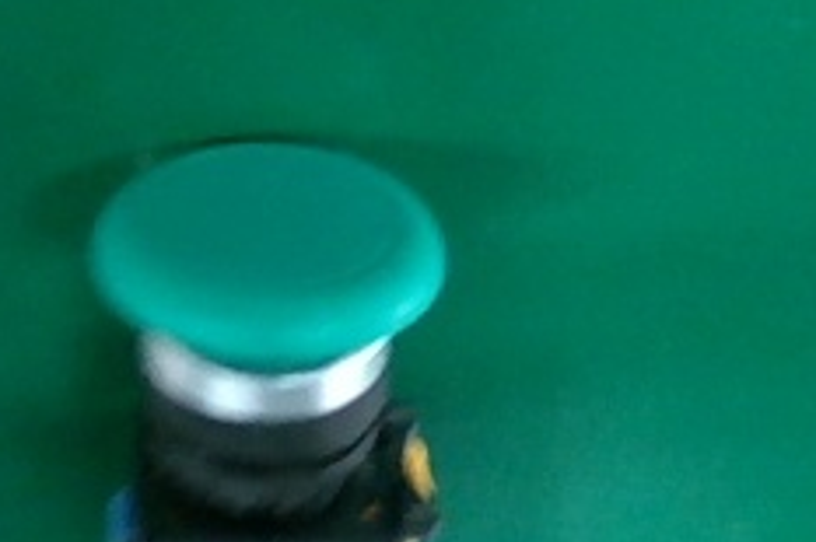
Q: Tell me how long the green-capped button is, end to end.
1: 1 cm 2: 3 cm 3: 4 cm 4: 2 cm
A: 3
Q: Give your best guess for how wide the green-capped button is.
1: 3 cm 2: 4 cm 3: 7 cm
A: 1
